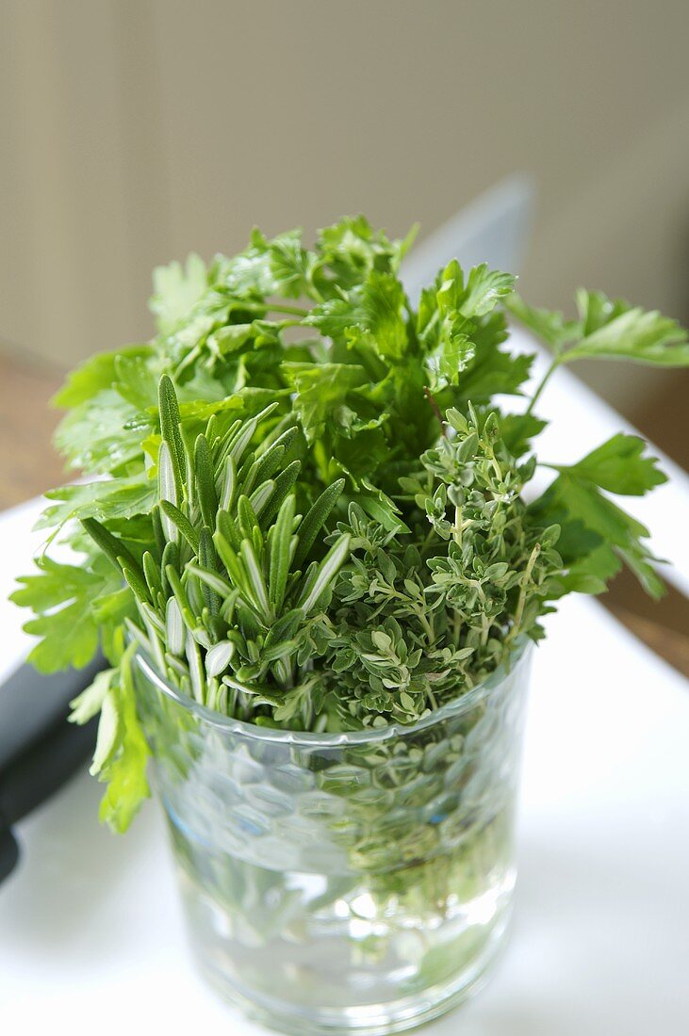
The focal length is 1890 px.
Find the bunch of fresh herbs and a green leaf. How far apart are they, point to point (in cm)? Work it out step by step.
Bunch of fresh herbs: pixel (324, 491), depth ≈ 36.2 cm
Green leaf: pixel (125, 755), depth ≈ 41.7 cm
Difference in the image plane ≈ 7.3 cm
Depth difference = 41.7 - 36.2 = 5.5 cm
Total distance = √(difference in the image plane² + depth difference²) = √(7.3² + 5.5²) = 9.1 cm
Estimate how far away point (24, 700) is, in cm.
48.5
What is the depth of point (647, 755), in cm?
51.7
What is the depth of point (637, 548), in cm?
42.2
